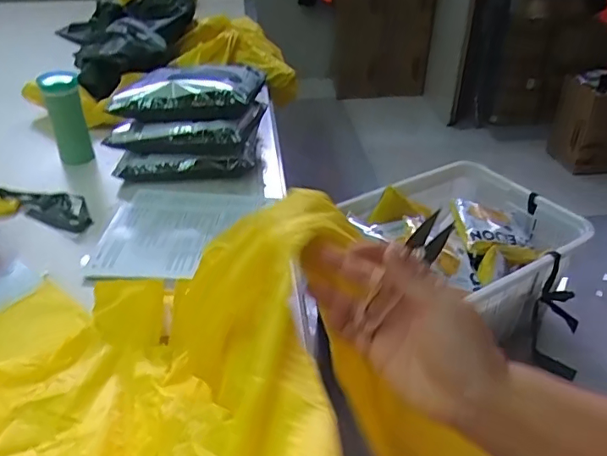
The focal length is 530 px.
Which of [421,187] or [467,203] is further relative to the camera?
[421,187]

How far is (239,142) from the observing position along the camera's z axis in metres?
1.033

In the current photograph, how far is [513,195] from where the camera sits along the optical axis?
7.672 ft

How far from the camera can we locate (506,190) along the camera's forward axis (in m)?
2.307

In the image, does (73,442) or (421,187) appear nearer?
(73,442)

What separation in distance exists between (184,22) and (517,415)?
1.513m

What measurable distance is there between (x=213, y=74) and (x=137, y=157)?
0.230m

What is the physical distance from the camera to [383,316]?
38.0cm

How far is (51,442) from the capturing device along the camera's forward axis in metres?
0.575

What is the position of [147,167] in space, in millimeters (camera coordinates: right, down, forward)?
(-317, -123, 1069)

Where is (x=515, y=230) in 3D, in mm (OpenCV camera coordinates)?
(835, 12, 2066)

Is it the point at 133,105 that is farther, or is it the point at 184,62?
the point at 184,62

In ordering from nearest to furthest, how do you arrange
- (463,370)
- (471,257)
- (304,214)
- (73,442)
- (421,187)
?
(463,370) → (304,214) → (73,442) → (471,257) → (421,187)

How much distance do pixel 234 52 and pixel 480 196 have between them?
1.403 metres

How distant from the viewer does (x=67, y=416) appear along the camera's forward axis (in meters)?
0.597

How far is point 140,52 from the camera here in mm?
1325

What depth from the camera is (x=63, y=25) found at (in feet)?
6.841

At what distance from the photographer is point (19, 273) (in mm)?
833

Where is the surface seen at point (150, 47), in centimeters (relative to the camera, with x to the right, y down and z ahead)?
(-38.9, -45.9, 133.6)

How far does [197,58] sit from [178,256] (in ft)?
2.599

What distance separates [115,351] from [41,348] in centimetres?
15.4

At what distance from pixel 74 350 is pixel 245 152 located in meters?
0.526

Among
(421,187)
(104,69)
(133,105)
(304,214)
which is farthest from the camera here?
(421,187)
